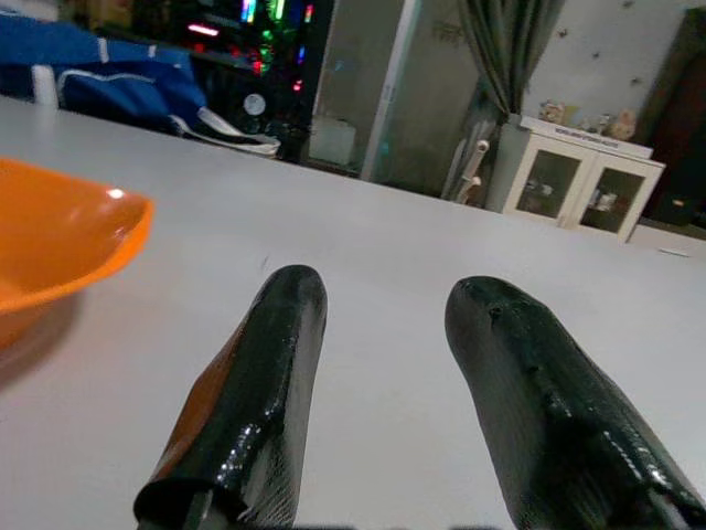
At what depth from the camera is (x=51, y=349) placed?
0.202 m

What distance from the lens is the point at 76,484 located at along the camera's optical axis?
145 millimetres

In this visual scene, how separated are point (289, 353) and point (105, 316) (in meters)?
0.205

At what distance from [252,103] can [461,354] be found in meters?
1.045

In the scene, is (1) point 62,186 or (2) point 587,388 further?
(1) point 62,186

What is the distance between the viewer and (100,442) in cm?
16.3

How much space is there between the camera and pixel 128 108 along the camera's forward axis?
750 millimetres

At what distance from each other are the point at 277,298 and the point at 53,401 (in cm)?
15.0

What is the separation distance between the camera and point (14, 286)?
0.783 feet

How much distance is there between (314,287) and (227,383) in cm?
3.2

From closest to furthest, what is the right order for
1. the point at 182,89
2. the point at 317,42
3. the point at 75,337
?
the point at 75,337, the point at 182,89, the point at 317,42

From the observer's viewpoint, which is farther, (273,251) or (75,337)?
(273,251)

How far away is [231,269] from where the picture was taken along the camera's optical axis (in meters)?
0.321

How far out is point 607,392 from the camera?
0.063 m

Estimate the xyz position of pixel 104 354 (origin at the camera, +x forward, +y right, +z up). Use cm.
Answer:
(20.7, -11.6, -4.4)

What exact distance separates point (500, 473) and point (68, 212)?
0.908 feet

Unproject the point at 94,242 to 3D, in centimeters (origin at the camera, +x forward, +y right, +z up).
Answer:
(25.2, -14.8, 1.0)

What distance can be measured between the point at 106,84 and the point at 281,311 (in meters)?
0.821

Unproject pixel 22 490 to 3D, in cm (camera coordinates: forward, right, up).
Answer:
(13.9, -10.4, -7.2)

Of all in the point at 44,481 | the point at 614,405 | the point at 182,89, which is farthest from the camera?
the point at 182,89

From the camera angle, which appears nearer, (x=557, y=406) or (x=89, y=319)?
(x=557, y=406)

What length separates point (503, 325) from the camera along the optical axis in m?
0.077

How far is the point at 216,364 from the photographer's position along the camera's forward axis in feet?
0.219
